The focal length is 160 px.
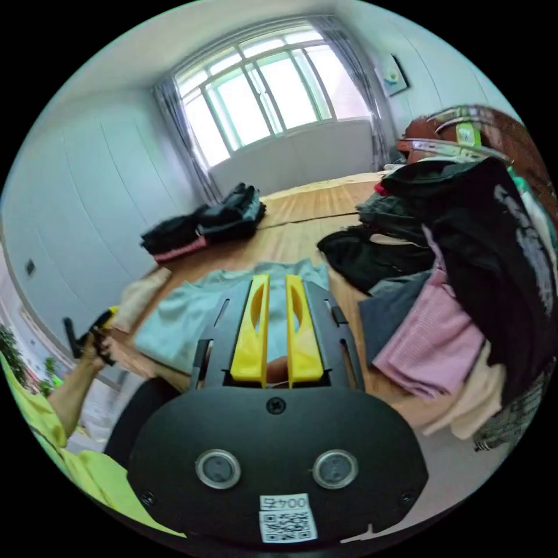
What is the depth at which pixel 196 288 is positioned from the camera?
492mm

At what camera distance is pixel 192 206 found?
5.946ft

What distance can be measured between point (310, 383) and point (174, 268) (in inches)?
35.97

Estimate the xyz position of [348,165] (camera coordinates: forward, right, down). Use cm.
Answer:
(141.3, 75.2, -129.3)

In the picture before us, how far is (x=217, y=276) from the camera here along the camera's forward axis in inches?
20.12

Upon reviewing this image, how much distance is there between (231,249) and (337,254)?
455 millimetres

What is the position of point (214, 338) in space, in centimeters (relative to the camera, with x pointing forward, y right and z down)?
(7.2, -3.2, 2.6)

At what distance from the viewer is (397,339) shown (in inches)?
7.56

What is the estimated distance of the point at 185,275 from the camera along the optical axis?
2.103 ft

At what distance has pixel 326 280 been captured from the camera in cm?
34.1

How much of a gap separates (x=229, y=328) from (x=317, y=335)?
0.143 feet

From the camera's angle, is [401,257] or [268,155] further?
[268,155]

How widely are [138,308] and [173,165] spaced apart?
195.2cm

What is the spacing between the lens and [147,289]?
57.4cm

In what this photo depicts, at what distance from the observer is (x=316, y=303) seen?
0.297 feet

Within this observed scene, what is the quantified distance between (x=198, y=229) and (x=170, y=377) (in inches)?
26.31

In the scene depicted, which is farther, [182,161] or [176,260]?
[182,161]

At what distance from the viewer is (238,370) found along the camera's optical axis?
0.06 meters

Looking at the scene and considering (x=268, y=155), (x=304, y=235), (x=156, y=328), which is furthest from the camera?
(x=268, y=155)

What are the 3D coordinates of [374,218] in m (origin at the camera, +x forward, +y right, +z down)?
(0.375, 0.256, -0.177)

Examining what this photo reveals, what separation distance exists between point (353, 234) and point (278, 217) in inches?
17.66

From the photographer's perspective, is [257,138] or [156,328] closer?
[156,328]

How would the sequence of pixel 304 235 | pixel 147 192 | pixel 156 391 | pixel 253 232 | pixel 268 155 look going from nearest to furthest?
pixel 156 391 → pixel 304 235 → pixel 253 232 → pixel 147 192 → pixel 268 155
